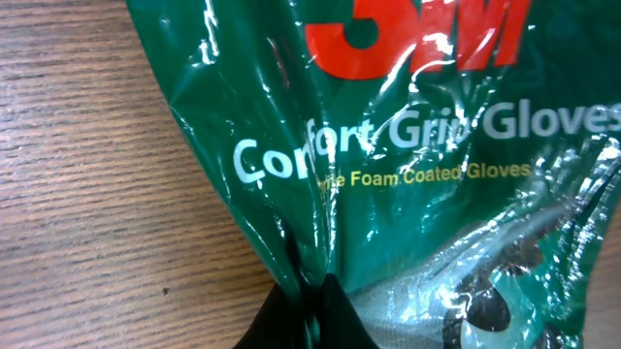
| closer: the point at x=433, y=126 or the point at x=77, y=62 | the point at x=77, y=62 |
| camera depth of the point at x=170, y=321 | 3.6 inches |
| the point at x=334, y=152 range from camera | 3.5 inches |
